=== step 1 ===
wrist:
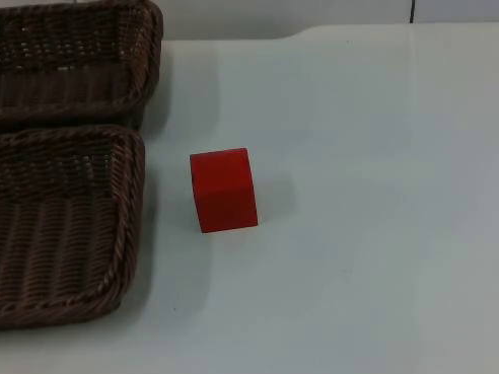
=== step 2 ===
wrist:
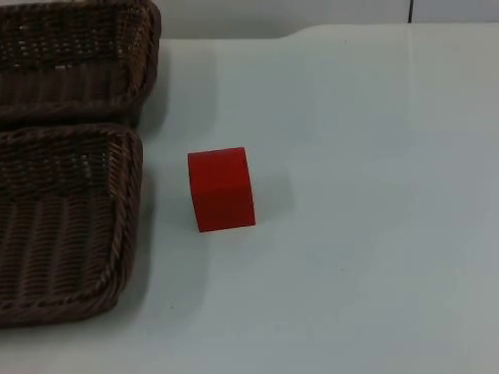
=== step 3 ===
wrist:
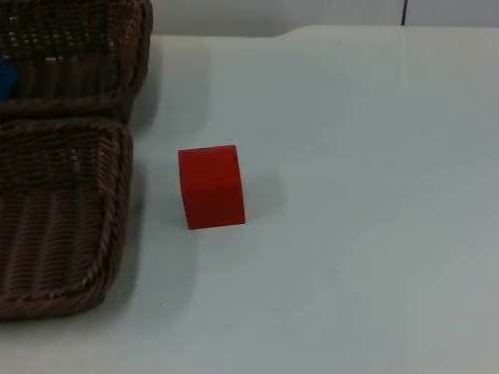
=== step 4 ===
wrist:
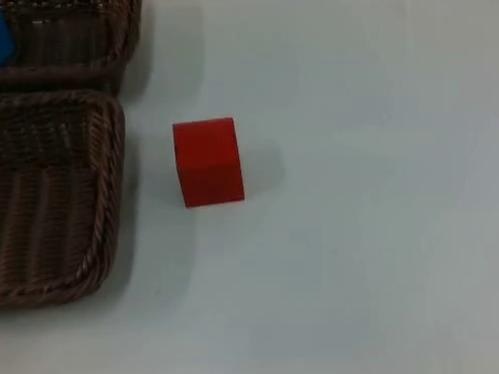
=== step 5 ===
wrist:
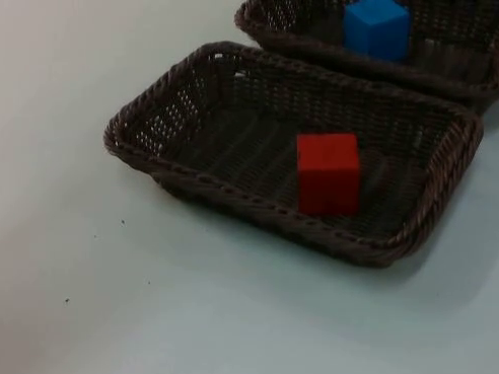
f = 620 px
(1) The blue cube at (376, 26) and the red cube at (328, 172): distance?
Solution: approx 0.218 m
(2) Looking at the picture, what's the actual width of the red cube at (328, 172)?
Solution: Around 0.048 m across.
